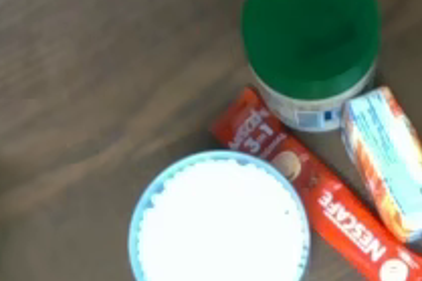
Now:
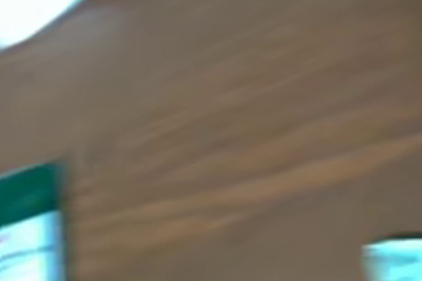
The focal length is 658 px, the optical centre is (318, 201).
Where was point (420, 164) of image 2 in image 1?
[99, 180]
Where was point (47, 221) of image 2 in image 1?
out of view
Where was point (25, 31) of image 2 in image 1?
out of view
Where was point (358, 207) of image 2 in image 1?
[39, 230]
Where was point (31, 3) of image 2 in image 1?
out of view
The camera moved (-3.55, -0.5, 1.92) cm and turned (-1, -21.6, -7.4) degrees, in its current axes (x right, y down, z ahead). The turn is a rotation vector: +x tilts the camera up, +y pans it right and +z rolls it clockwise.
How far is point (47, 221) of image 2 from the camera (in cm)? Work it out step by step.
Same point in image 1: out of view, so can't triangulate
Estimated depth ≈ 48.4 cm
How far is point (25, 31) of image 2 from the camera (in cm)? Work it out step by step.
Same point in image 1: out of view, so can't triangulate
Estimated depth ≈ 51.5 cm
